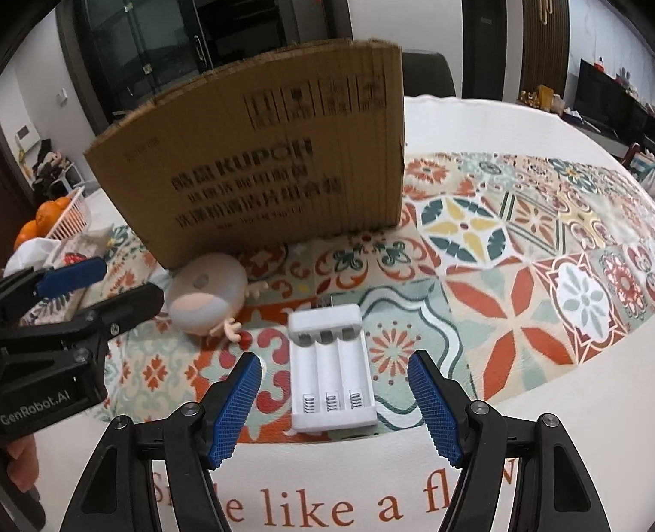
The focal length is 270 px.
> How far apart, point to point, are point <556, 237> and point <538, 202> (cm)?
Somewhere around 5.8 cm.
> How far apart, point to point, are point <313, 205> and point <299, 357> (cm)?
Somewhere around 10.9 cm.
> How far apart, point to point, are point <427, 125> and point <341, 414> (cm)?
Somewhere around 42.6 cm.
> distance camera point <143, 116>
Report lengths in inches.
Estimated at 4.6 in.
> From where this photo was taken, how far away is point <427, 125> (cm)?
I'd say 36.9 cm.
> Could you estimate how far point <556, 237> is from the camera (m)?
Around 0.190 m.
